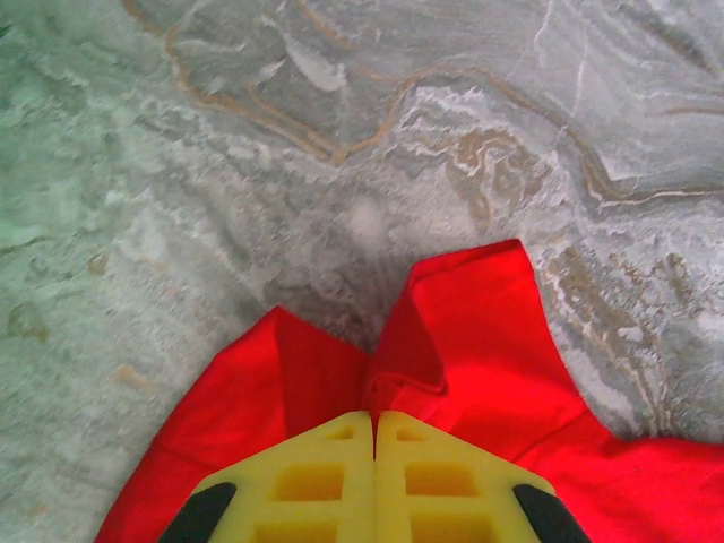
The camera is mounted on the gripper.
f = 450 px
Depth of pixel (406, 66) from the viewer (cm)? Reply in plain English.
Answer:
Pixel (406, 66) is at a depth of 20.0cm.
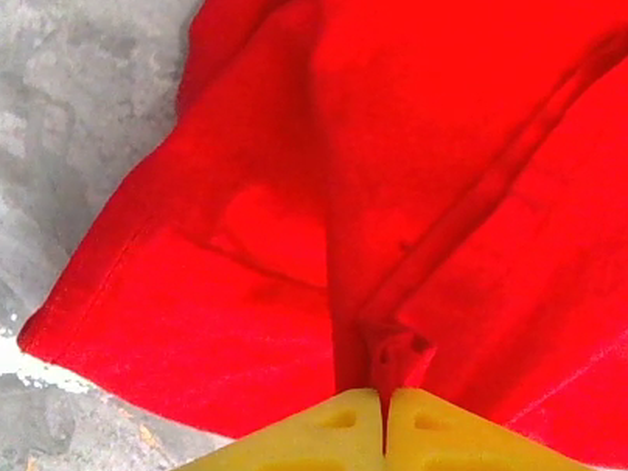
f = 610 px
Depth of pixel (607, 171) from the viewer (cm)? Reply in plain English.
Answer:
Pixel (607, 171) is at a depth of 19.5cm.
